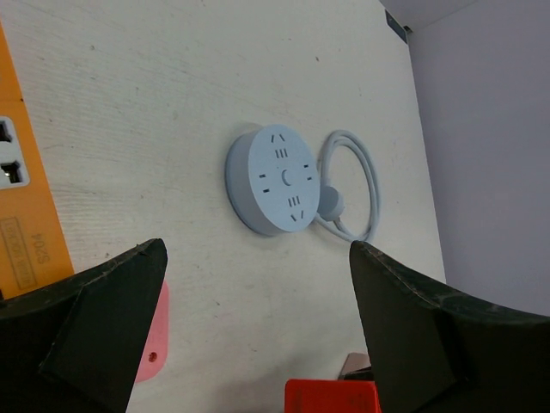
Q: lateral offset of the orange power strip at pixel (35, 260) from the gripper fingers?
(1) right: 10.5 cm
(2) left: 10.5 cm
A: 2
